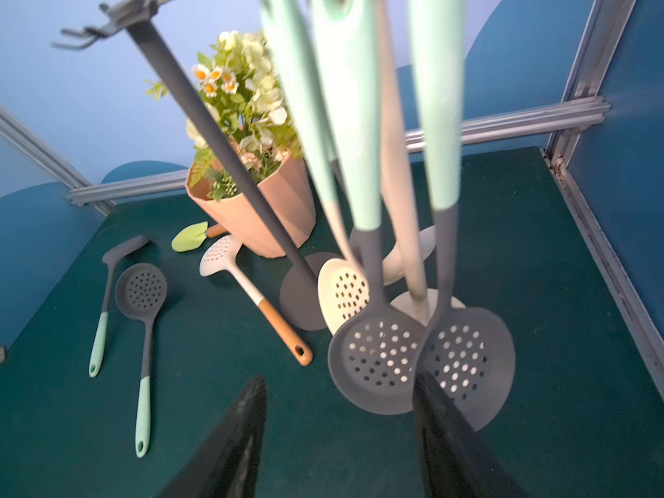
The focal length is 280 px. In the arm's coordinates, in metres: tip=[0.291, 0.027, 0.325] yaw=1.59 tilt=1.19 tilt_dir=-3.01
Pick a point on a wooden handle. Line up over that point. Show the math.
Wooden handle: pixel (298, 348)
Going straight down, the gripper lands at: (406, 463)
Offset right in the image: about -0.140 m
Offset up in the image: about 0.131 m
Image right, in the arm's axes = (cos(yaw), sin(yaw)) = (cos(1.59), sin(1.59)) = (-0.019, 1.000)
Image up, in the arm's axes = (-sin(yaw), cos(yaw)) = (-1.000, -0.019)
Move = offset right * image right + offset up * image up = -0.140 * (-0.019, 1.000) + 0.131 * (-1.000, -0.019) = (-0.128, -0.142) m
New position = tip + move = (0.291, 0.027) + (-0.128, -0.142) = (0.163, -0.115) m
Distance to move = sqrt((-0.128)^2 + (-0.142)^2) = 0.191 m
Lined up before moving (within 0.02 m)? 0.191 >= 0.02, so no
